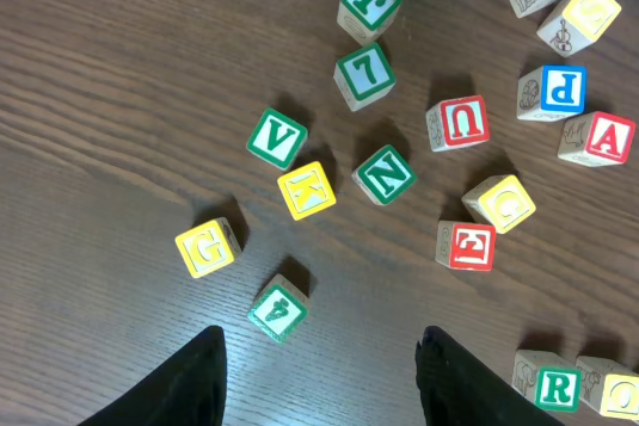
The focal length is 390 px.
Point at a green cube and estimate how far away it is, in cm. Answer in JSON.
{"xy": [277, 313], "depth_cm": 25.3}
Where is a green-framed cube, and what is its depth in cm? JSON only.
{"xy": [281, 134], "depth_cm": 24.8}
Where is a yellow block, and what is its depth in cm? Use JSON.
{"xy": [305, 185], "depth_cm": 25.0}
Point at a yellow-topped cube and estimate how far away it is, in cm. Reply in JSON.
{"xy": [209, 246], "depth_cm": 25.0}
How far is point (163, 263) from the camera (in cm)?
27.9
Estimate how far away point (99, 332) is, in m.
0.280
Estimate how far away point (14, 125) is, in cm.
27.3
